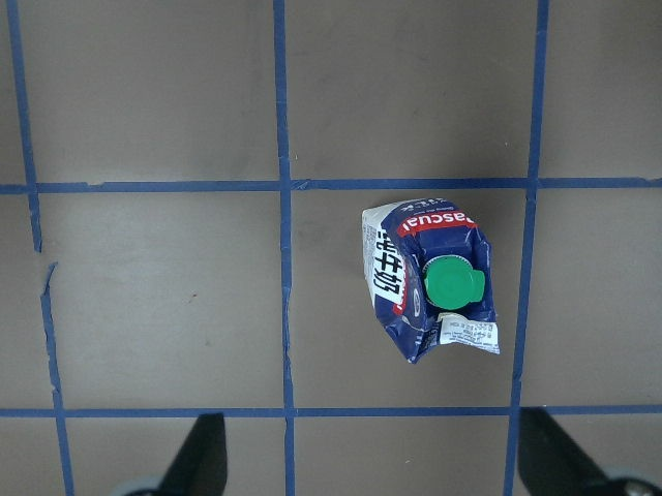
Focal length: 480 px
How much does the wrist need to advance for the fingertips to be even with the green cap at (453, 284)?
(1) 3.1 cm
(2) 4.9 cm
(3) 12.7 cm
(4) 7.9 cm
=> 3
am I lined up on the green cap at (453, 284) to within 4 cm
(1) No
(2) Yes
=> 1
